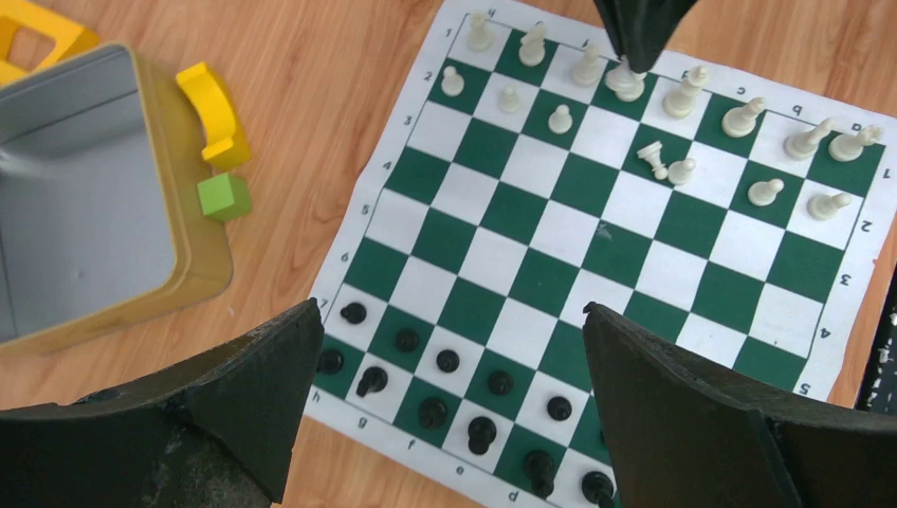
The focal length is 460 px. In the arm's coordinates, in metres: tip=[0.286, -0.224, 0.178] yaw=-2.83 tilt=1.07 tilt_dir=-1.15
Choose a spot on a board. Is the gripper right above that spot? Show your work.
Board: at (515, 221)
Where the gripper would land: (495, 324)
Error right in the picture ≈ 0.013 m
Error up in the picture ≈ 0.070 m
Picture right, in the arm's axes = (cos(yaw), sin(yaw)) = (cos(-2.83), sin(-2.83)) = (-0.952, -0.307)
Picture up, in the arm's axes = (-sin(yaw), cos(yaw)) = (0.307, -0.952)
Move = error right * picture right + error up * picture up = 0.013 * (-0.952, -0.307) + 0.070 * (0.307, -0.952) = (0.009, -0.071) m
Goal = tip + move = (0.286, -0.224) + (0.009, -0.071) = (0.295, -0.295) m
Length of the move = sqrt(0.009^2 + (-0.071)^2) = 0.072 m
Lined up (within 0.02 m)? 0.072 >= 0.02, so no
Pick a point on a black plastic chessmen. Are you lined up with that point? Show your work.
Black plastic chessmen: at (480, 429)
Where the gripper would land: (495, 324)
Error right in the picture ≈ -0.009 m
Error up in the picture ≈ -0.067 m
Picture right, in the arm's axes = (cos(yaw), sin(yaw)) = (cos(-2.83), sin(-2.83)) = (-0.952, -0.307)
Picture up, in the arm's axes = (-sin(yaw), cos(yaw)) = (0.307, -0.952)
Move = error right * picture right + error up * picture up = -0.009 * (-0.952, -0.307) + (-0.067) * (0.307, -0.952) = (-0.012, 0.067) m
Goal = tip + move = (0.286, -0.224) + (-0.012, 0.067) = (0.274, -0.157) m
Length of the move = sqrt((-0.012)^2 + 0.067^2) = 0.068 m
Lined up (within 0.02 m)? 0.068 >= 0.02, so no
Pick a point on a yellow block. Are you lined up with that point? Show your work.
Yellow block: at (225, 152)
Where the gripper would land: (495, 324)
Error right in the picture ≈ -0.193 m
Error up in the picture ≈ 0.120 m
Picture right, in the arm's axes = (cos(yaw), sin(yaw)) = (cos(-2.83), sin(-2.83)) = (-0.952, -0.307)
Picture up, in the arm's axes = (-sin(yaw), cos(yaw)) = (0.307, -0.952)
Move = error right * picture right + error up * picture up = -0.193 * (-0.952, -0.307) + 0.120 * (0.307, -0.952) = (0.221, -0.055) m
Goal = tip + move = (0.286, -0.224) + (0.221, -0.055) = (0.507, -0.279) m
Length of the move = sqrt(0.221^2 + (-0.055)^2) = 0.228 m
Lined up (within 0.02 m)? 0.228 >= 0.02, so no
